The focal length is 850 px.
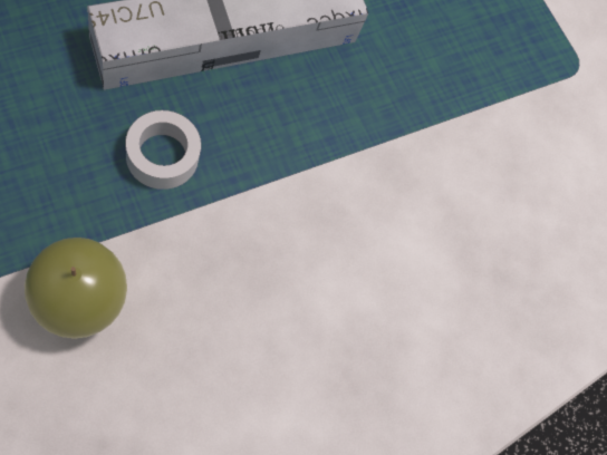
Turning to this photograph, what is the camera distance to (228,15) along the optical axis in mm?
574

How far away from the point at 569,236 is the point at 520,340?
8.8 cm

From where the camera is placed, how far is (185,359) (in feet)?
1.730

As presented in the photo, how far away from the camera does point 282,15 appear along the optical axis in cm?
58.2

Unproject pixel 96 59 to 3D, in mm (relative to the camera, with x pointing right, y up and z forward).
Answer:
(-143, 116, 579)

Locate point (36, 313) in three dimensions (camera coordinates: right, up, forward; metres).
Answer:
(-0.153, -0.050, 0.482)

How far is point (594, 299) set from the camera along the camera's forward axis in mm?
598

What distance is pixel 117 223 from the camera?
548 millimetres

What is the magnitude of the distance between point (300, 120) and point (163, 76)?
10.1cm

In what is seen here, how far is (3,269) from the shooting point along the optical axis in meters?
0.523

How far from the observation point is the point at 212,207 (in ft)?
1.855

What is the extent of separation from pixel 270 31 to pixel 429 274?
19.7 cm

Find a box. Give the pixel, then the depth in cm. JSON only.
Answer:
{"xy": [224, 25], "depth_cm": 57.1}

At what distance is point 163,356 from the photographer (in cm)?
52.5
